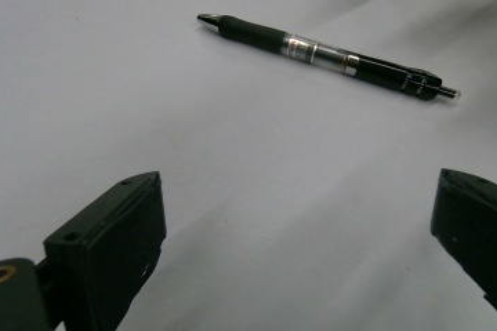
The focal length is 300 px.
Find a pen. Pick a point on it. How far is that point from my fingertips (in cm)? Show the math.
Where the fingertips would meet: at (292, 185), depth: about 11.4 cm
Pen: at (412, 80), depth: about 15.4 cm
Forward = object depth - fingertip depth = 15.4 - 11.4 = 4.0 cm
Right of the fingertips: about 6.5 cm
Down from the fingertips: about -5.1 cm
Distance = sqrt(forward^2 + right^2 + down^2) = sqrt(4.0^2 + 6.5^2 + (-5.1)^2) = 9.2 cm
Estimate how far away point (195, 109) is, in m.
0.151
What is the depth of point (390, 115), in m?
0.153
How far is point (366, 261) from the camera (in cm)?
11.6
